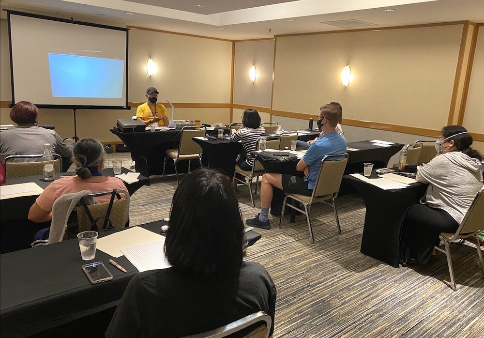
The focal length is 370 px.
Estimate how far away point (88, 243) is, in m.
1.537
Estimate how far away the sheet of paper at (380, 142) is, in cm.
536.3
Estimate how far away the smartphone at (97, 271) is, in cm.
143.3
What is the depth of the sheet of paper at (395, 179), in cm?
330.3
